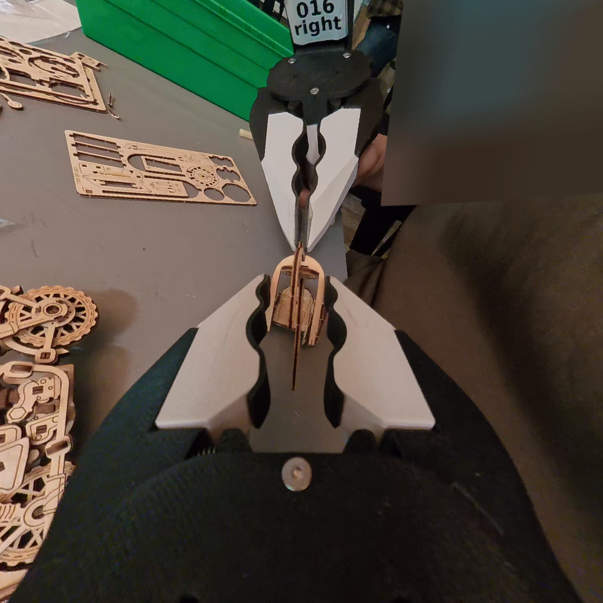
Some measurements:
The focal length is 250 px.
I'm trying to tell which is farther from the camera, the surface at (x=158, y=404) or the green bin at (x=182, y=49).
The green bin at (x=182, y=49).
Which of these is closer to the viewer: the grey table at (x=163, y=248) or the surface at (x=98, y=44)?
The grey table at (x=163, y=248).
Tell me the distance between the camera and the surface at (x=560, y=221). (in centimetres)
About 17.4 centimetres.
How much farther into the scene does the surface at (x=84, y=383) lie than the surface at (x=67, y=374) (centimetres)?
About 2.9 centimetres.
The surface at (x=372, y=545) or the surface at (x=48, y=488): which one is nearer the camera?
The surface at (x=372, y=545).
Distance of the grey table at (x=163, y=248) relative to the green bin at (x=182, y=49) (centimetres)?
About 33.1 centimetres.
